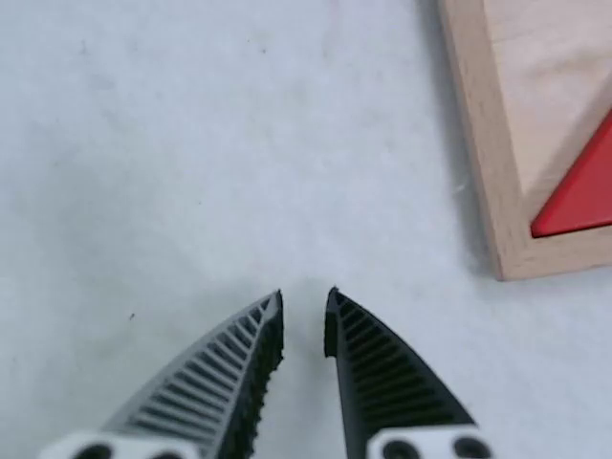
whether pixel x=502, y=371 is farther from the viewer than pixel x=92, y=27 no
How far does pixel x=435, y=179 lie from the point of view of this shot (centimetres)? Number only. 15.7
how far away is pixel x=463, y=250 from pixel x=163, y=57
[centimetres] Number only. 13.5
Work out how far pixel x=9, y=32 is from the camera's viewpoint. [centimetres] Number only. 18.4
